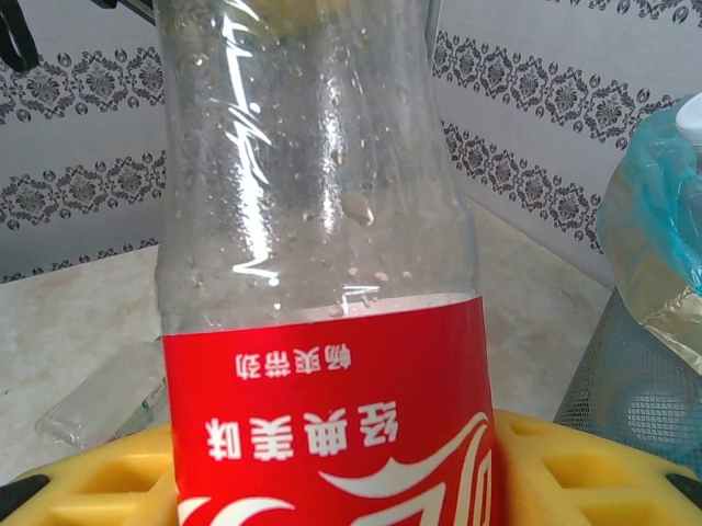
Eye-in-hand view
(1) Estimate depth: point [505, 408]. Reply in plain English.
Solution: About 42.0 cm from the camera.
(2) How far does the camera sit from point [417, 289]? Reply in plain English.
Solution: Maybe 6.7 cm.
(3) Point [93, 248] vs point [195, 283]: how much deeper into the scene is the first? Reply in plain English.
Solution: Around 56.0 cm deeper.
